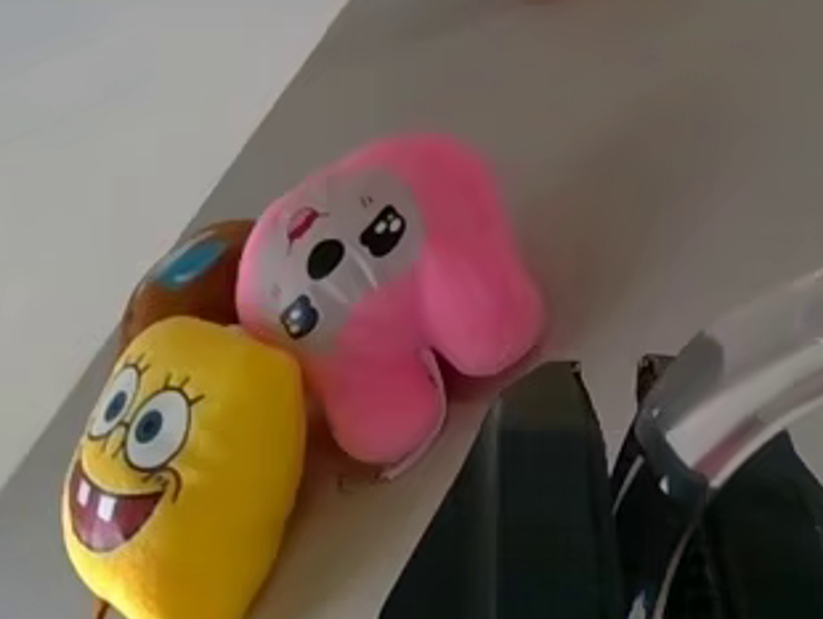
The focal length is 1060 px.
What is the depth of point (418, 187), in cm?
29.5
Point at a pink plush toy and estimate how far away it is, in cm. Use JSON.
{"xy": [380, 269], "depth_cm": 29.0}
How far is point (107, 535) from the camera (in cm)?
28.3
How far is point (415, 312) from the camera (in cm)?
29.0
